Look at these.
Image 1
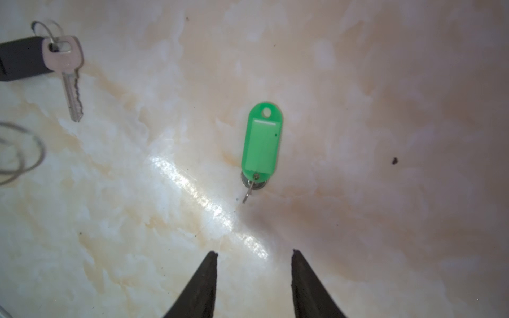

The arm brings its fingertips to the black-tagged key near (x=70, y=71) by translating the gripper 125mm to the left, 83mm up and 77mm forward.
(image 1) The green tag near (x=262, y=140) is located 66mm from the end effector's fingertips.
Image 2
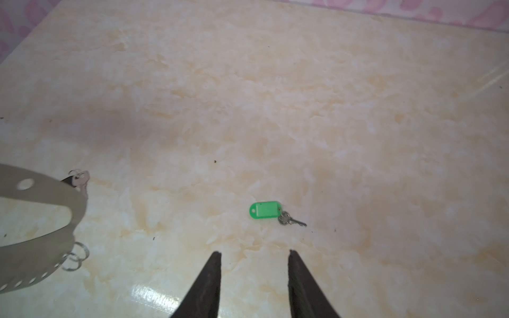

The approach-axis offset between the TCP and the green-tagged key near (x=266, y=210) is 143mm.
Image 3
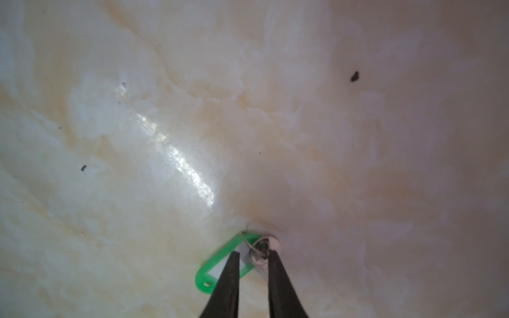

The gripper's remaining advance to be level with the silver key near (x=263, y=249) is 7mm.
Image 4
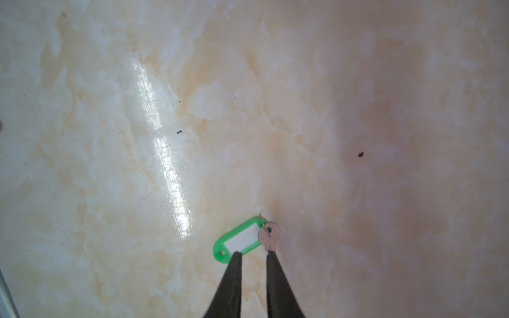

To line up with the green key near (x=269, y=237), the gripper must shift right.
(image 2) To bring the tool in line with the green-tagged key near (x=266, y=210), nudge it right.
